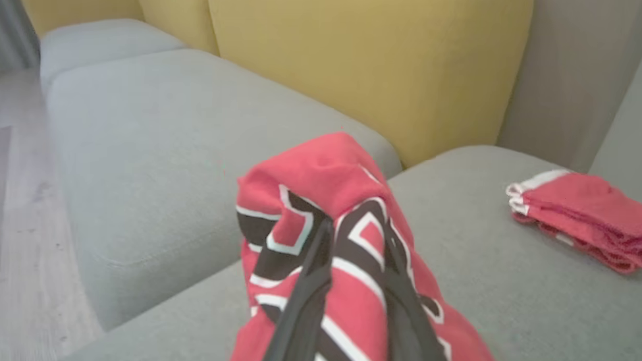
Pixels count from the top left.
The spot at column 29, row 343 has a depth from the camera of 69.4 centimeters.
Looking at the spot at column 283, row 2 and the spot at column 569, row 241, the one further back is the spot at column 283, row 2.
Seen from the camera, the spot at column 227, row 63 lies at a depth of 111.2 centimeters.
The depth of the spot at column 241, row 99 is 79.5 centimeters.
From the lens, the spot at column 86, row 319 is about 74.0 centimeters away.
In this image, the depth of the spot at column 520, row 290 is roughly 28.3 centimeters.
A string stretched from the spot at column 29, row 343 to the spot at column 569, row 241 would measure 101.6 centimeters.
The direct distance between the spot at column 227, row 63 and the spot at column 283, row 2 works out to 31.1 centimeters.
